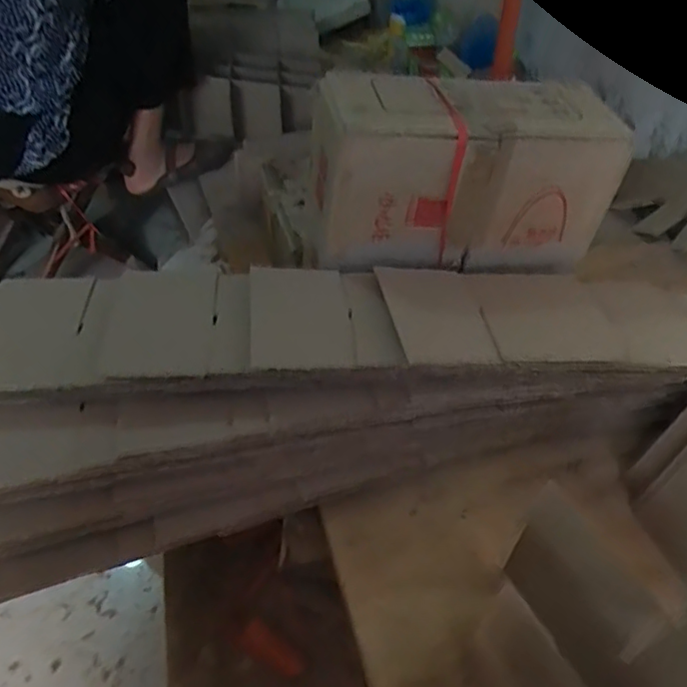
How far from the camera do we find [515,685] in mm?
367

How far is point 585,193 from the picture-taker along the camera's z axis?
555 mm

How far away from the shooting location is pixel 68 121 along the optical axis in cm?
98.2

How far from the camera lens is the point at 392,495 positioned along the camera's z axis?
0.55 meters

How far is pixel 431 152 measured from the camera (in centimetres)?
50.3

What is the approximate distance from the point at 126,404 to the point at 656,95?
97.2cm

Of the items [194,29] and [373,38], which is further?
[373,38]

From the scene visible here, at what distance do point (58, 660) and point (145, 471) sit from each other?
485 millimetres

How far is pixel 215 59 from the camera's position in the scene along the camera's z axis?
4.356 feet

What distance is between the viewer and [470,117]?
0.51 metres

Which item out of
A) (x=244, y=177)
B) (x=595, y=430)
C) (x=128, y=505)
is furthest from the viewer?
(x=244, y=177)

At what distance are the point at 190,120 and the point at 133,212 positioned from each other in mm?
319

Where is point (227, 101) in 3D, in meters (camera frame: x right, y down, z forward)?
(-0.241, -0.502, 1.222)

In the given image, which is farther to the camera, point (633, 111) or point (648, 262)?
point (633, 111)

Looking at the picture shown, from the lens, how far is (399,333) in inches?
18.92

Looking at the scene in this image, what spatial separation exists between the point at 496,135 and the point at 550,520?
0.32 m

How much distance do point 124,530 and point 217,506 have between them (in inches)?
2.88

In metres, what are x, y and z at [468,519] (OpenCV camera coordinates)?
(0.116, 0.163, 0.544)

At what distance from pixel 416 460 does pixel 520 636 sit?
0.625ft

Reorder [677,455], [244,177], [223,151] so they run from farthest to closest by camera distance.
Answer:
[223,151], [244,177], [677,455]

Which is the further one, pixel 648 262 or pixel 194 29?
pixel 194 29

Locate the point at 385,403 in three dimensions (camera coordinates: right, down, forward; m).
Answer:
(0.035, 0.050, 0.483)

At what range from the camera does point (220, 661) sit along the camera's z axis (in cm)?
54.4
